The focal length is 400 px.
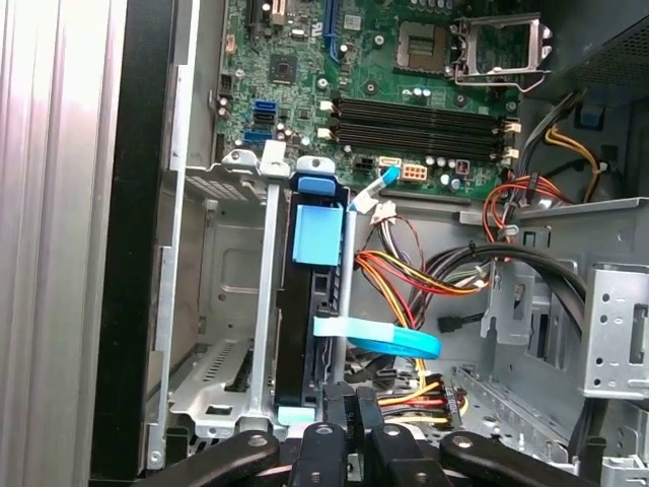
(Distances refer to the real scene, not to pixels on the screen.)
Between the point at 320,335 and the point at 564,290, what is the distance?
0.161 m

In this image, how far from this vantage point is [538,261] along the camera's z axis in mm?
257

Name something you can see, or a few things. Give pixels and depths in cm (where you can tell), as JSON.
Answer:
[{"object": "disk", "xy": [306, 305], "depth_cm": 18.6}, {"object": "blue ribbon cable", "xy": [390, 340]}]

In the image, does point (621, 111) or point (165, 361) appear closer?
point (165, 361)

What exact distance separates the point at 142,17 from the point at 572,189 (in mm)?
349

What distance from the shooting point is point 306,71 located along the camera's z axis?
32.0 centimetres

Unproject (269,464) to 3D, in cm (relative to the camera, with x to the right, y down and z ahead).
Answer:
(-1.4, 5.3, 9.8)

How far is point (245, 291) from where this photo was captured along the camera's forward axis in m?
0.334

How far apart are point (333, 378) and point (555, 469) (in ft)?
0.365

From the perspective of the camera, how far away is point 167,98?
16.2 cm

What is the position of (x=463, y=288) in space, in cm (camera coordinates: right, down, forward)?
(9.9, 2.8, 28.3)

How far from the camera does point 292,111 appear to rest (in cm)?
31.9

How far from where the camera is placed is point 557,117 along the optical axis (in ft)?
1.038

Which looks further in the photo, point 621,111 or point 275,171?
point 621,111

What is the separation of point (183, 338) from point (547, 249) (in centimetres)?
25.7

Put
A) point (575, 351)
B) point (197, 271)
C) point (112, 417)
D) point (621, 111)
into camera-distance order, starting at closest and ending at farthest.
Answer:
point (112, 417) → point (575, 351) → point (197, 271) → point (621, 111)

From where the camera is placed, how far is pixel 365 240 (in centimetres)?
33.7

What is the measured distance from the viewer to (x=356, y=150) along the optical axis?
0.322 metres
